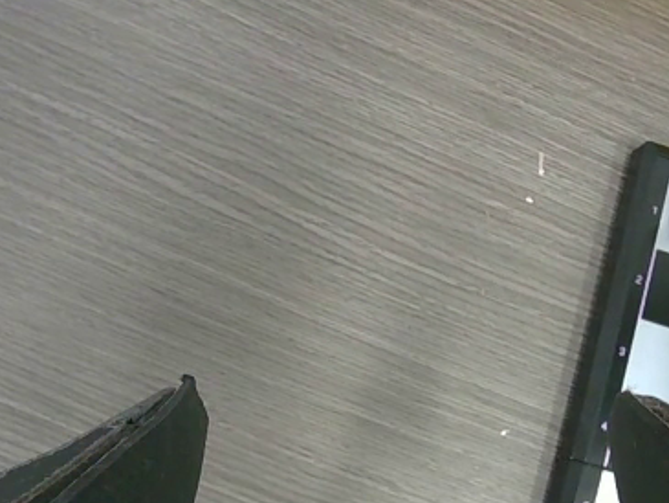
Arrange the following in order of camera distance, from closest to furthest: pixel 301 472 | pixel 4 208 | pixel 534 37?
pixel 301 472
pixel 4 208
pixel 534 37

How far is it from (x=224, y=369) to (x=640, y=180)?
0.19 m

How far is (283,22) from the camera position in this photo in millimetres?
323

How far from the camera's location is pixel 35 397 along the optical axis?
0.29 metres

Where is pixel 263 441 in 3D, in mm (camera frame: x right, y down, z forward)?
(-28, 75, 284)

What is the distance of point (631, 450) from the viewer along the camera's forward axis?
0.13 metres

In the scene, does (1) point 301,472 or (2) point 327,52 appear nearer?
(1) point 301,472

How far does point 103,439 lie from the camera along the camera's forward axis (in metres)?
0.11

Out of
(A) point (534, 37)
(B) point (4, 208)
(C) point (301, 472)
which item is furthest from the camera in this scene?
(A) point (534, 37)

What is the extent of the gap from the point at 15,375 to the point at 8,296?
0.03 metres

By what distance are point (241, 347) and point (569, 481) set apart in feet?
0.46

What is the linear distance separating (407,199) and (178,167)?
0.10 meters

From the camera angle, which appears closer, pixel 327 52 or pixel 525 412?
pixel 525 412

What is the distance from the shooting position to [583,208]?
30.9 centimetres

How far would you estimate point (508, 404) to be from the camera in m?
0.29

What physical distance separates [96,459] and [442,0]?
277mm

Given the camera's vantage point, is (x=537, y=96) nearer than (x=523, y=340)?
No

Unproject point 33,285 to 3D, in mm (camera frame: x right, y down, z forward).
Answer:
(-116, 14, 295)

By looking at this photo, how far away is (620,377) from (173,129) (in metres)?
0.21

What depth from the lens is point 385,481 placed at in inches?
11.08

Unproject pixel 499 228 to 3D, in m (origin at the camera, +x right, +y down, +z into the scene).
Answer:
(0.071, -0.010, 0.306)

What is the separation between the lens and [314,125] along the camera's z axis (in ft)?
1.03

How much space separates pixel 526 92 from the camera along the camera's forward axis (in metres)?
0.32
